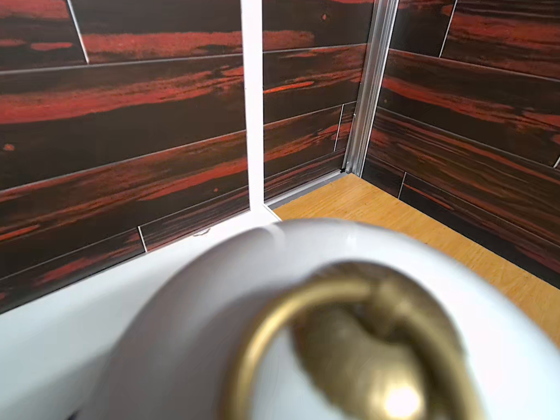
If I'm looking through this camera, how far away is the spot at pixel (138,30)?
11.4in
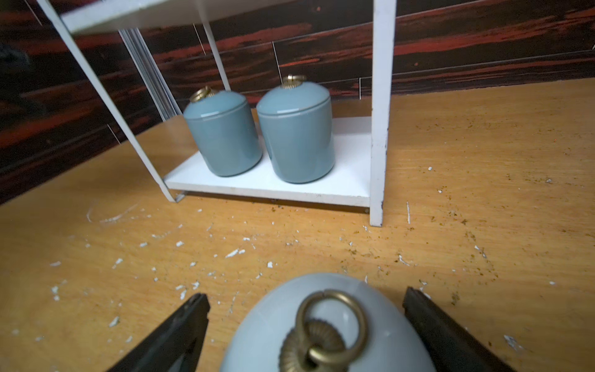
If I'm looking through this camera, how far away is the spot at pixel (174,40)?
24.6in
